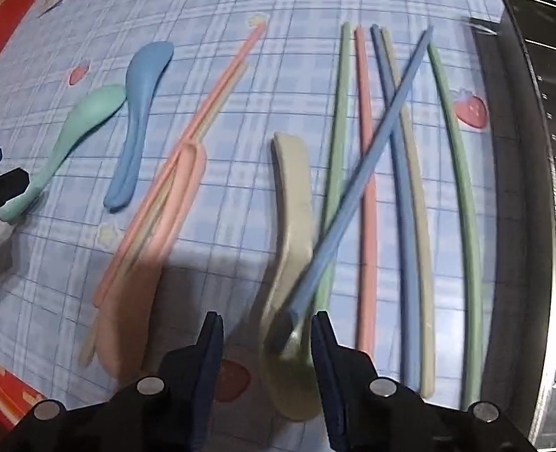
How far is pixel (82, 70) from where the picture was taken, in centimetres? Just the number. 26.7
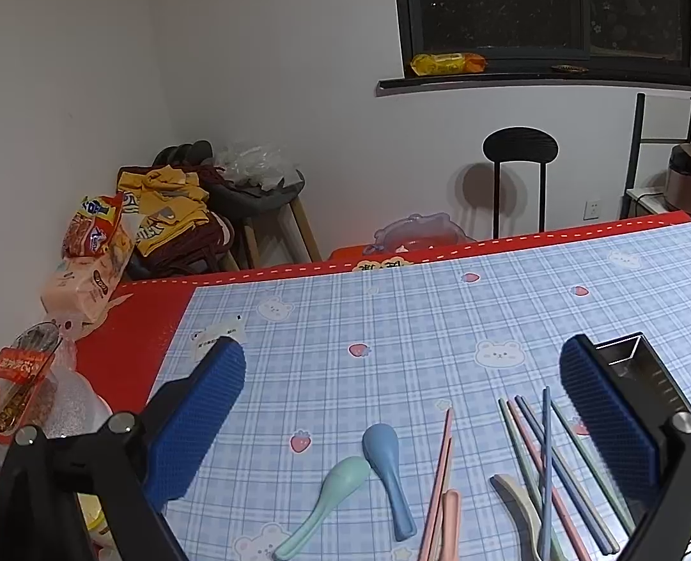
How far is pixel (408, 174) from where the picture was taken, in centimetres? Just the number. 135.9
